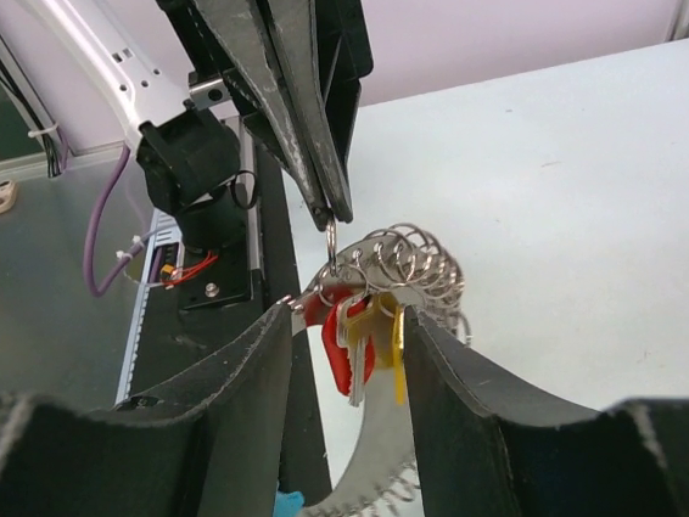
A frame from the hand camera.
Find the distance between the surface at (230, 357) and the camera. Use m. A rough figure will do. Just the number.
0.10

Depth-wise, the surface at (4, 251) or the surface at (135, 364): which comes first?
surface at (135, 364)

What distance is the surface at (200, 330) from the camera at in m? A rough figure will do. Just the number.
0.43

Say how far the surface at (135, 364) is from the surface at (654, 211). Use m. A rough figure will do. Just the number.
0.52

